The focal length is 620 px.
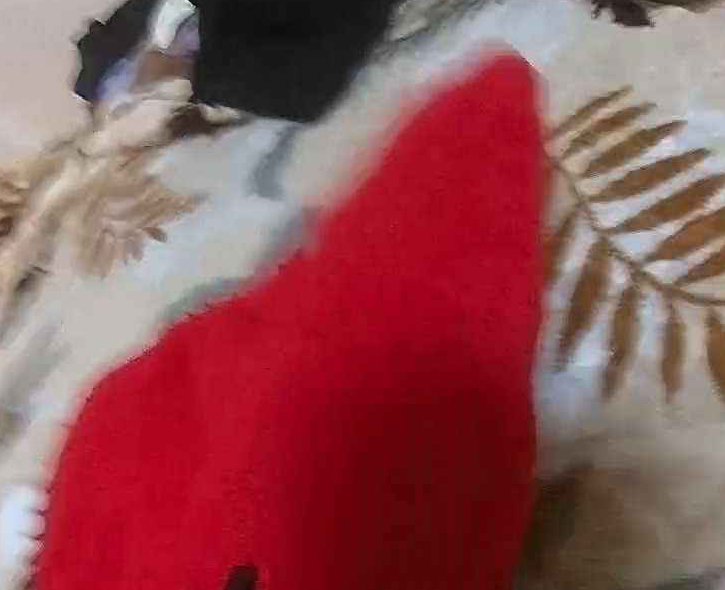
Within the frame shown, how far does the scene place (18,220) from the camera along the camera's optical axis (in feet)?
2.025

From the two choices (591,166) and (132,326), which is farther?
(132,326)

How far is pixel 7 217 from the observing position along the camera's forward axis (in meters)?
0.622

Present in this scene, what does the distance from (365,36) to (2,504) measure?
1.187 ft

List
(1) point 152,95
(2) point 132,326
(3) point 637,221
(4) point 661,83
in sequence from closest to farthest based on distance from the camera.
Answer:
(3) point 637,221 → (4) point 661,83 → (2) point 132,326 → (1) point 152,95

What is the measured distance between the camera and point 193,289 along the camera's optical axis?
32.9cm

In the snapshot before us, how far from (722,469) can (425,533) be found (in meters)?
0.097

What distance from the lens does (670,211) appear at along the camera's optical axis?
0.642 feet

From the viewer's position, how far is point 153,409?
0.651 feet

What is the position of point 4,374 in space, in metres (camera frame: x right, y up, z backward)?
(-0.288, -0.052, -0.435)

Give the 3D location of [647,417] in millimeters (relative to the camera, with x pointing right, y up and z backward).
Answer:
(80, -32, -158)

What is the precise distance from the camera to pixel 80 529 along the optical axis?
0.594 ft

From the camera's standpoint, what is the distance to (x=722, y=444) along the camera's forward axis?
14.1cm

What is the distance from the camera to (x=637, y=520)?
0.467 ft

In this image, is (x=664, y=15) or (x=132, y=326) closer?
(x=664, y=15)

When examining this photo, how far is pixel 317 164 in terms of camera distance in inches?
13.34

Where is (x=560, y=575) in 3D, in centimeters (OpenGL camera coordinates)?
(5.3, -7.2, -14.4)

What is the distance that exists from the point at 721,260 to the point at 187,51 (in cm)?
48.2

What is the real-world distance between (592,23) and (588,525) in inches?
9.66

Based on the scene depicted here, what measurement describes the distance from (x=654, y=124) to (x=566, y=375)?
0.378ft

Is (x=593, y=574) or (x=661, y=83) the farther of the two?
(x=661, y=83)

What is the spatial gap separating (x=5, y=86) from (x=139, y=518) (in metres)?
1.150

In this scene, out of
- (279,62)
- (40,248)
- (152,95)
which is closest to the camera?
(279,62)
